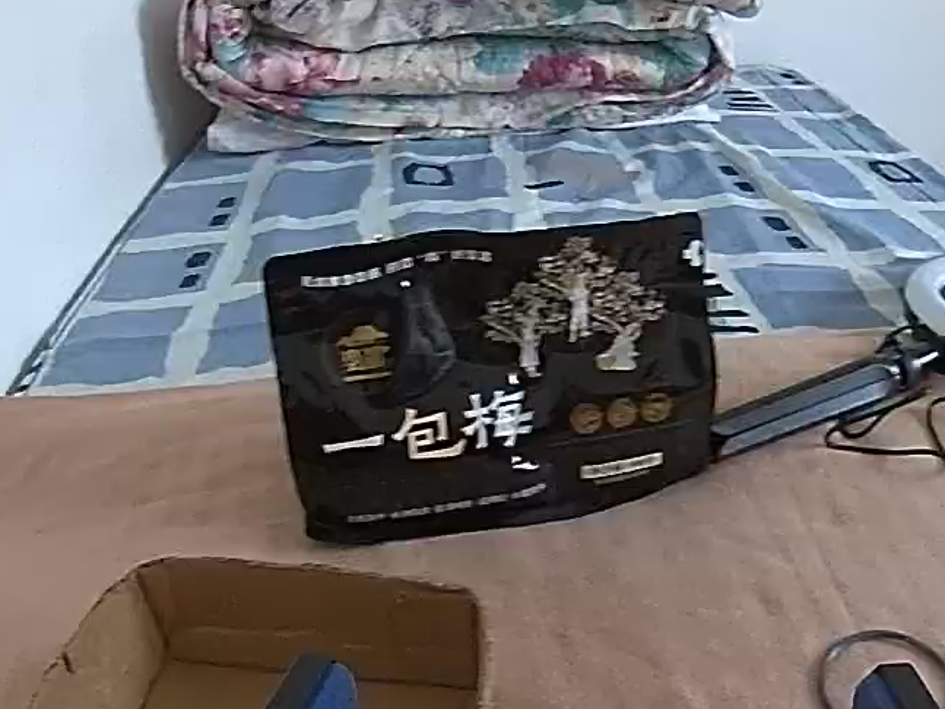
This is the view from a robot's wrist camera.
what's the camera-frame offset from the cardboard box near (183,651) to the black snack bag near (459,380) (left/right, up/down, forward/back)? [cm]
Answer: 12 cm to the right; 13 cm up; 8 cm forward
Is the black snack bag near (459,380) narrow enough to fit between the fingers when they open to 20 cm? Return a boolean.
Answer: true
